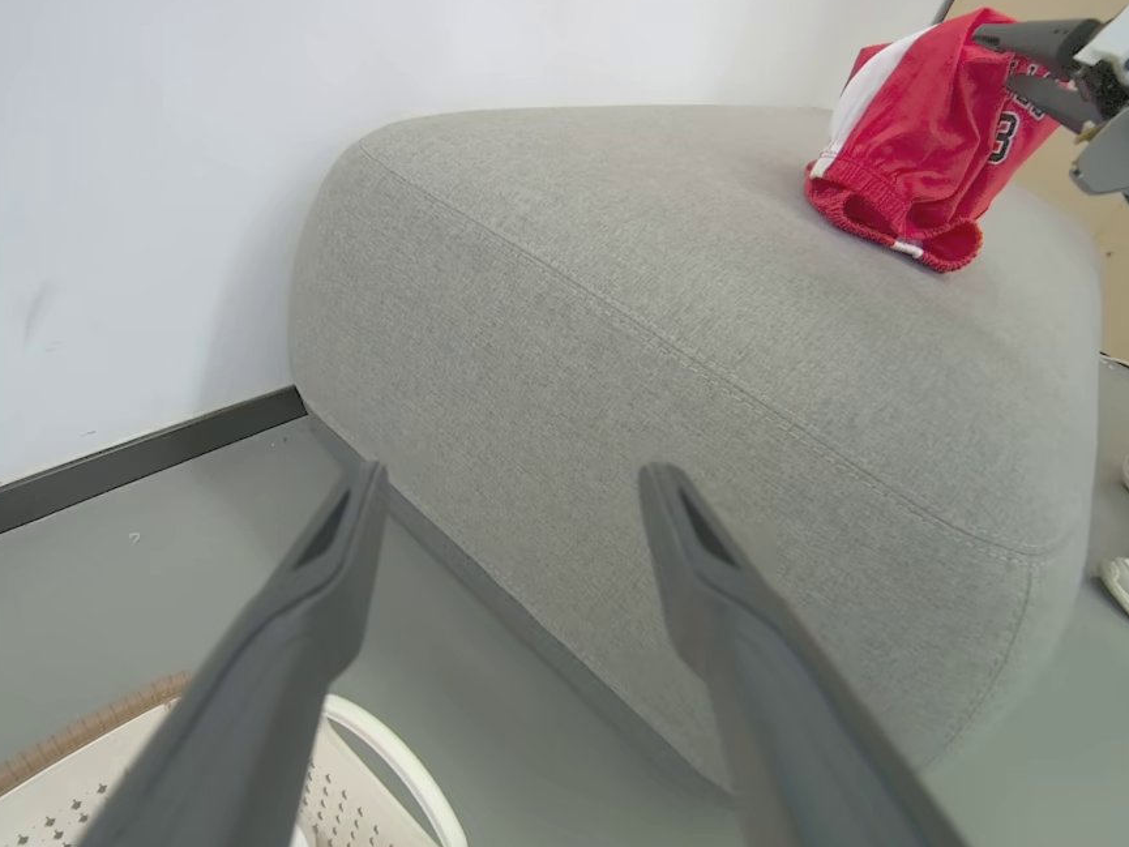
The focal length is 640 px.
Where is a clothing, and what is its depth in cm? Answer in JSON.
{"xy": [935, 133], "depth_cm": 40.5}
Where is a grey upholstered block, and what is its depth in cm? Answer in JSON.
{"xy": [586, 300], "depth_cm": 34.7}
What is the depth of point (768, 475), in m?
0.30
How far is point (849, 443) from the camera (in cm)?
29.1
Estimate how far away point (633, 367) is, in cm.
33.1
